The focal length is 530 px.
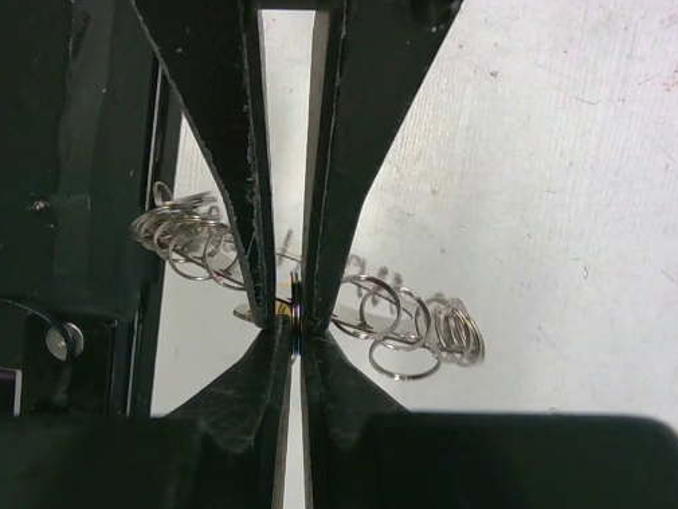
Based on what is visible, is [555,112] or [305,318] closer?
[305,318]

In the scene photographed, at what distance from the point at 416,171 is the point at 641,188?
165 millimetres

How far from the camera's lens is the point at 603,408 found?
41.8 cm

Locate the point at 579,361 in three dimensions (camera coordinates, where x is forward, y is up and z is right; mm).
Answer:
(413, -82, 184)

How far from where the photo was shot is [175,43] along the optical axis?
7.8cm

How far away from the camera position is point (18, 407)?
0.403 metres

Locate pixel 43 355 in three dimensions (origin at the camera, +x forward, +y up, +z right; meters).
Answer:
(0.394, -0.078, -0.230)

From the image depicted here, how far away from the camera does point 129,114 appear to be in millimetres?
387

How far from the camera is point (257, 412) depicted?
80 millimetres

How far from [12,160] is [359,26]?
400 mm

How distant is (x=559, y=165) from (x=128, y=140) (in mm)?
320

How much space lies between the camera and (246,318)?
0.403 meters

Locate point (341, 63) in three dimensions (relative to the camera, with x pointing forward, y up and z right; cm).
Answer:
(8.4, 3.0, 0.0)

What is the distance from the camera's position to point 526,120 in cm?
39.2

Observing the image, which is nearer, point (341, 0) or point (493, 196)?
point (341, 0)

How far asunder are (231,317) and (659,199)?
330 mm

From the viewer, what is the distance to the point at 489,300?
407 millimetres

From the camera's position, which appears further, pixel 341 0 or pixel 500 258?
pixel 500 258

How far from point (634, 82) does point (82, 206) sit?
41.6 cm

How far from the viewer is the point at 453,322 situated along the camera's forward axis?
0.405 m

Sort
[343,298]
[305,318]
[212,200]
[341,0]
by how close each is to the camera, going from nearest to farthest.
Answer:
1. [341,0]
2. [305,318]
3. [212,200]
4. [343,298]

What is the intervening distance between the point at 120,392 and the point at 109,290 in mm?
82

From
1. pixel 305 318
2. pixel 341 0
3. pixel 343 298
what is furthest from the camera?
pixel 343 298
